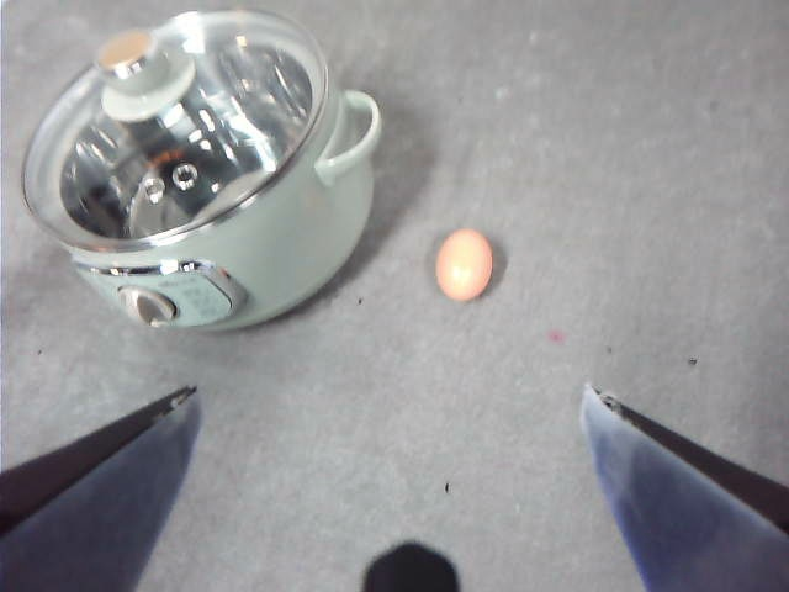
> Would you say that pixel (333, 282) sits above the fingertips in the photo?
yes
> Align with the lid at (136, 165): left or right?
left
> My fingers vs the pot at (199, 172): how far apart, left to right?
17.9 cm to the left
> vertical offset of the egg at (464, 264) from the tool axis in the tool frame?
5.6 cm down
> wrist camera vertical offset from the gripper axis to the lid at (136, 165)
0.5 cm up
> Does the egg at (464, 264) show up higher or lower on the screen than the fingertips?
higher
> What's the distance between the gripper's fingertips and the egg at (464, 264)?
approximately 28.4 cm
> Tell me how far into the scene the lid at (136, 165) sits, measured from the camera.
approximately 45.5 cm
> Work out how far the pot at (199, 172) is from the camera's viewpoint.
approximately 48.8 cm
